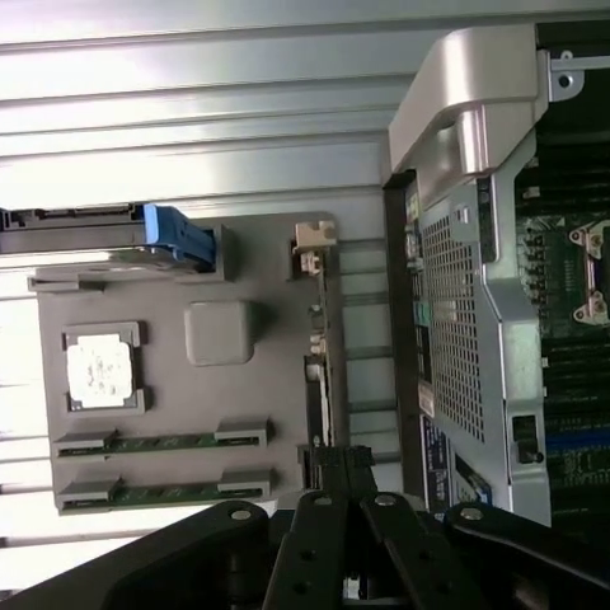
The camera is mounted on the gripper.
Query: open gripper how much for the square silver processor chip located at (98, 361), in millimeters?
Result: roughly 45 millimeters
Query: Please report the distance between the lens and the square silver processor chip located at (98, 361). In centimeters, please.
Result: Maybe 34.5 centimeters.
